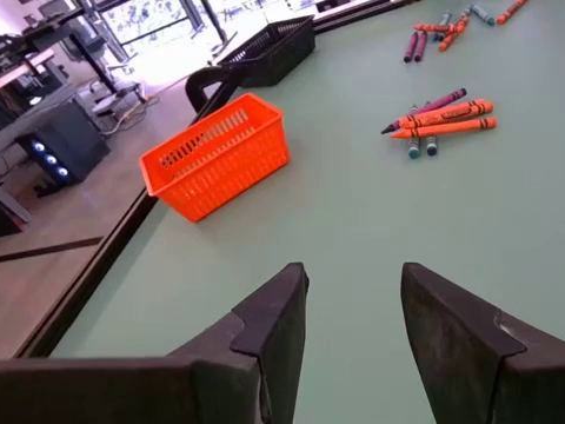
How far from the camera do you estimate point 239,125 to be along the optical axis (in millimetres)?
475

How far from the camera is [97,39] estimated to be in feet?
10.253

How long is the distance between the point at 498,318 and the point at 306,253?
24.8 cm

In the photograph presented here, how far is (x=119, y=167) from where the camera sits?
2.695 metres

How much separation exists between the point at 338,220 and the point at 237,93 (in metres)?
0.398

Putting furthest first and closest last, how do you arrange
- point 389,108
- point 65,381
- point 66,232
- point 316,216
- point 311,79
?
1. point 66,232
2. point 311,79
3. point 389,108
4. point 316,216
5. point 65,381

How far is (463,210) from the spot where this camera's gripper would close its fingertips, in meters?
0.205

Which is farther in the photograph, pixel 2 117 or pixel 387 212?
pixel 2 117

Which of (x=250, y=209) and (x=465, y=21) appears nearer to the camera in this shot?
(x=250, y=209)

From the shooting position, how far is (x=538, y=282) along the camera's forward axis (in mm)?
208

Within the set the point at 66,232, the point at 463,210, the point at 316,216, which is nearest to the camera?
the point at 463,210

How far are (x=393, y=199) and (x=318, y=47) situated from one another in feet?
1.544

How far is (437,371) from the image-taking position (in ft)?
0.257

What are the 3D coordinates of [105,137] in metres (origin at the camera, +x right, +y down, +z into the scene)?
(-1.393, -0.592, 3.150)

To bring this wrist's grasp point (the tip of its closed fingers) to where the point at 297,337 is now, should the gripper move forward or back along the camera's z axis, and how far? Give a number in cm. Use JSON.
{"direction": "back", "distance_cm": 1.9}

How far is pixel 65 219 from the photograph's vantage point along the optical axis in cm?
240.5

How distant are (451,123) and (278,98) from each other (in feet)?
0.999

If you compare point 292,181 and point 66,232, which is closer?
point 292,181

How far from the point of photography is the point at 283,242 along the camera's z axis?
33.9 cm

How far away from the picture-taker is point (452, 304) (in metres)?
0.074

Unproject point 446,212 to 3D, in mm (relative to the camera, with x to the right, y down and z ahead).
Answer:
(126, 0, 281)

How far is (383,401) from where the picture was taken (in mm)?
197

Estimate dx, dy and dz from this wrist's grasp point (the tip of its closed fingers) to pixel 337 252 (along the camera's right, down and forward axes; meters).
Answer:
(0.024, 0.012, 0.192)

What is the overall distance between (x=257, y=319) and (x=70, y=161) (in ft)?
9.612

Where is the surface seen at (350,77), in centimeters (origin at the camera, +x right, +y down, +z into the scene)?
(9.6, -19.0, 53.2)

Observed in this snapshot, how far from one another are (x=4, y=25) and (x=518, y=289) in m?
3.919

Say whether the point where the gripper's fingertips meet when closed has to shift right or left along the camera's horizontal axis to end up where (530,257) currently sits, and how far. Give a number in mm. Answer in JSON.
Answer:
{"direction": "right", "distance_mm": 134}
